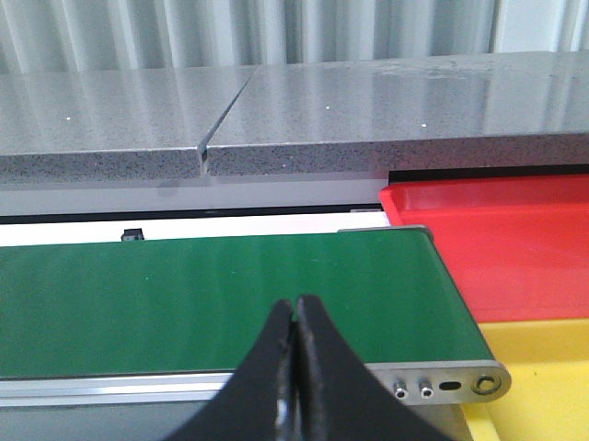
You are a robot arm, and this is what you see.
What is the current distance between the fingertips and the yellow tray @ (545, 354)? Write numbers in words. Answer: twenty-nine centimetres
